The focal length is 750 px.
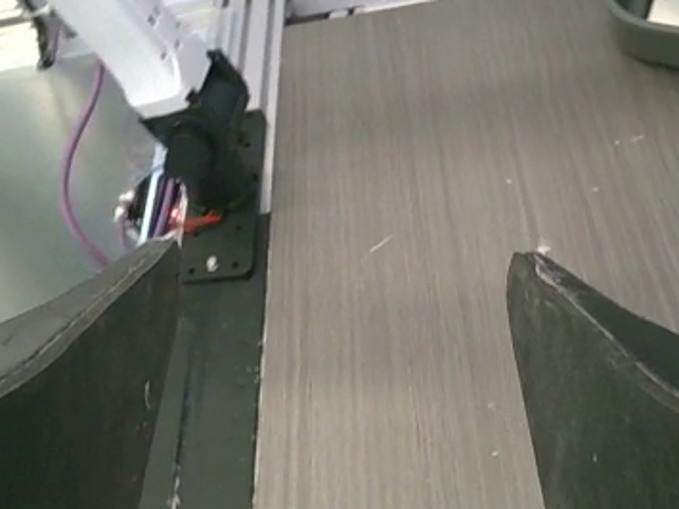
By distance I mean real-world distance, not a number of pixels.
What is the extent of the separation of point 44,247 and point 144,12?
297 millimetres

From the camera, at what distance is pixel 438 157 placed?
681 millimetres

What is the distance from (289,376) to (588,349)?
19.88 inches

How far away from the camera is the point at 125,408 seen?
12.1 centimetres

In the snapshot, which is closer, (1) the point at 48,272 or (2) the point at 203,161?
(2) the point at 203,161

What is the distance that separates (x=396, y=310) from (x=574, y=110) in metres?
0.26

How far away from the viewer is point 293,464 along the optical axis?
0.56 meters

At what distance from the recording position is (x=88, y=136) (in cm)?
80.7

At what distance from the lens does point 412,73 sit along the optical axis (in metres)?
0.75

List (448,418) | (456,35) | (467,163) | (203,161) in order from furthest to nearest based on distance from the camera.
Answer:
(456,35) → (467,163) → (203,161) → (448,418)

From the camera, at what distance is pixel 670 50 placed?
649 mm

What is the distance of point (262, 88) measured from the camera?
784mm

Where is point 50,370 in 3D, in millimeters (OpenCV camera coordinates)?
(-34, 13, 91)

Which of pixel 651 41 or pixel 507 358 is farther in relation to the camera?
pixel 651 41

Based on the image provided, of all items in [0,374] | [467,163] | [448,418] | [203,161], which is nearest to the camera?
[0,374]

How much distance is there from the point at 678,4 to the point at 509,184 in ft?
0.81

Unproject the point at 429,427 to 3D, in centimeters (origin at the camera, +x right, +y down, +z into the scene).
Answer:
(6.4, 12.2, 54.7)

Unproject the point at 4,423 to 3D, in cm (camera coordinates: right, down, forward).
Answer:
(-3.4, 1.7, 7.9)

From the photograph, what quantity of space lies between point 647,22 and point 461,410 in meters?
0.38

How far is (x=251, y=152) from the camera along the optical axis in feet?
2.36

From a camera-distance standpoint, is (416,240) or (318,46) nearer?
(416,240)

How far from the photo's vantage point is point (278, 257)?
660 millimetres

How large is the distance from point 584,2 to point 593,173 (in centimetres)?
22.9
